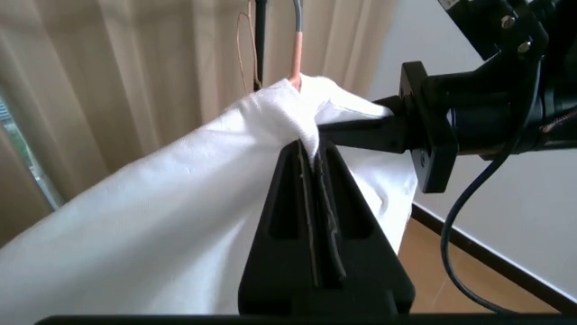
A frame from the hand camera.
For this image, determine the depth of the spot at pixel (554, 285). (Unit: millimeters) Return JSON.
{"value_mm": 1313}
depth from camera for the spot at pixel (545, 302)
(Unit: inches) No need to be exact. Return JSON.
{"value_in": 53}
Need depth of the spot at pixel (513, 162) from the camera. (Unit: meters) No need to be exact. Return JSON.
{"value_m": 1.23}
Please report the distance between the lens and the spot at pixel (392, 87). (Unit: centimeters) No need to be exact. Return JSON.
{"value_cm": 146}
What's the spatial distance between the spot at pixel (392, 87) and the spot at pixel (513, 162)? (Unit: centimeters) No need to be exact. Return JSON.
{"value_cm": 62}
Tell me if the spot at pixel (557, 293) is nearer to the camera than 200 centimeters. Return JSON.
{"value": true}
